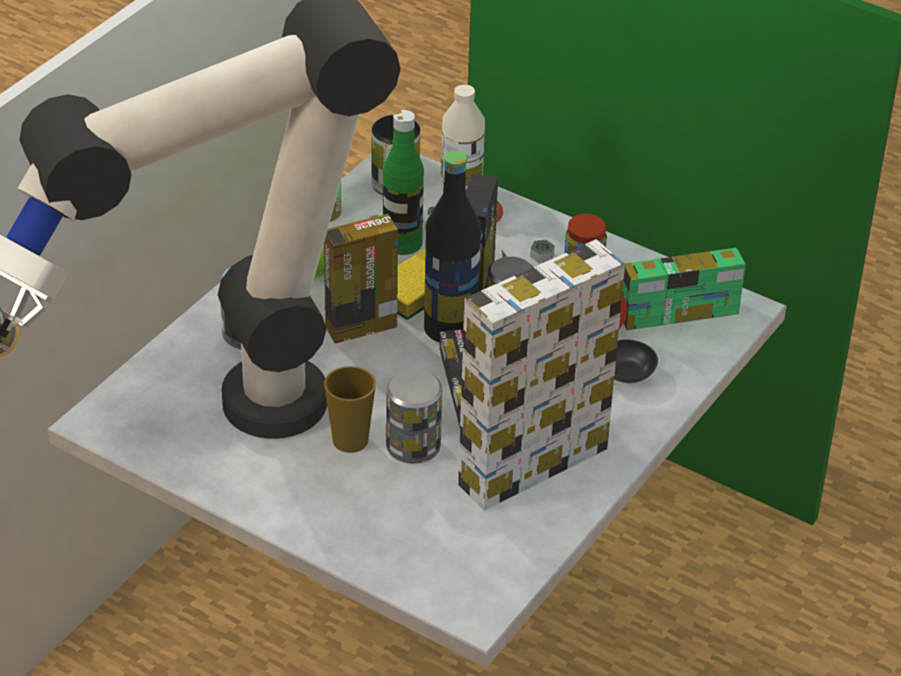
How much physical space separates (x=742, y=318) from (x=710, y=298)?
0.207ft

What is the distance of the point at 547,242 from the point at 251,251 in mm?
572

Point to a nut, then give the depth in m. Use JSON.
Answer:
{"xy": [542, 251], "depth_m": 3.374}

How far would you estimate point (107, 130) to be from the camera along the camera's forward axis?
2.806 m

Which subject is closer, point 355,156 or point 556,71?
point 556,71

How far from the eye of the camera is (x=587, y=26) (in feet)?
11.750

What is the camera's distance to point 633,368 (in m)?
3.202

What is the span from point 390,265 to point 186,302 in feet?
1.779

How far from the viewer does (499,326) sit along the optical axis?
2787mm

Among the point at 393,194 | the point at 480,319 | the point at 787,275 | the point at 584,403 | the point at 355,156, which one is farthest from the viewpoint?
the point at 355,156

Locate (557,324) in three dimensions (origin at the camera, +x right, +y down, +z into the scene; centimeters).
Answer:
(13.4, -1.7, 285.5)

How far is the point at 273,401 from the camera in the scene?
307.4 centimetres

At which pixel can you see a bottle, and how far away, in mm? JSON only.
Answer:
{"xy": [404, 185], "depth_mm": 3302}

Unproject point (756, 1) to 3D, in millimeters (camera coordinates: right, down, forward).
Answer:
(452, -497, 3370)

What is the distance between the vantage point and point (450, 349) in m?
3.175

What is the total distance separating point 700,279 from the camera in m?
3.238

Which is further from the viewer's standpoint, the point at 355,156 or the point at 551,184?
the point at 355,156

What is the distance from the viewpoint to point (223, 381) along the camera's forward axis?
122.75 inches

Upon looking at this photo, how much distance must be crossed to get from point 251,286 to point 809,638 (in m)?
1.257
